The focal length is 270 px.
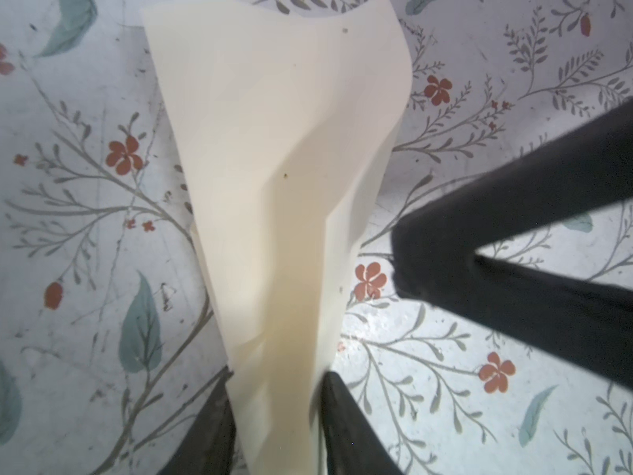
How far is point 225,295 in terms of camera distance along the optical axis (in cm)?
9.4

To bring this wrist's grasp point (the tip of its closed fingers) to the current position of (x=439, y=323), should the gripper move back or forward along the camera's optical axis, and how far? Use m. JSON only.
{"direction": "forward", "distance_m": 0.032}

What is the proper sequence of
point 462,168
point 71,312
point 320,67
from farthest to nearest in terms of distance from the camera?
point 462,168
point 320,67
point 71,312

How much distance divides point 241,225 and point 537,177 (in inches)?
3.18

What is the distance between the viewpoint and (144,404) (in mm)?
86

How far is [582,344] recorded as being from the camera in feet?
0.169

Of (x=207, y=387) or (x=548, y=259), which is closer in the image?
(x=207, y=387)

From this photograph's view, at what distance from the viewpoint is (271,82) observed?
0.339 ft

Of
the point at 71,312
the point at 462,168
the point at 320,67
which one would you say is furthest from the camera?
the point at 462,168

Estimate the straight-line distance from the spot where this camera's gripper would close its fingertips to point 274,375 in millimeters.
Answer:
6

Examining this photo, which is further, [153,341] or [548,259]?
[548,259]

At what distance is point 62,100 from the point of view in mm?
80

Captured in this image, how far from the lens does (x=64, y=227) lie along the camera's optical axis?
79 mm

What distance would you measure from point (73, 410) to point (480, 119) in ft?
0.653

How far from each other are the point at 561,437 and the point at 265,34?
0.709 ft

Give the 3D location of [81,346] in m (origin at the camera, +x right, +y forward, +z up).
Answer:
(-0.080, 0.080, -0.035)

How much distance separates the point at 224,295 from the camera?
0.094m

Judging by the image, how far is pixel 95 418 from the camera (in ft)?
0.264

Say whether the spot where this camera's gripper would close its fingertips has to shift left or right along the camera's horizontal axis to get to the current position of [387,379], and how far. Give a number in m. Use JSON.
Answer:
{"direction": "right", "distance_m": 0.043}

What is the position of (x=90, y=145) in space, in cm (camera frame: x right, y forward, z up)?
(-8.0, 8.3, 3.0)

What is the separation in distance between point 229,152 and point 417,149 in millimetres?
83

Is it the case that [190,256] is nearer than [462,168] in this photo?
Yes

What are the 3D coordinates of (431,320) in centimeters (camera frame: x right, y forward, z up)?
(4.9, 12.4, -3.4)

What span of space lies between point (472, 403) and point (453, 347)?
25 millimetres

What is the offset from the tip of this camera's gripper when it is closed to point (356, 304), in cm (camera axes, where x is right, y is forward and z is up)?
(2.9, 2.0, 2.4)

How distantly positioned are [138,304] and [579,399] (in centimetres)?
20.4

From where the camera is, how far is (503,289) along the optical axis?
0.180 feet
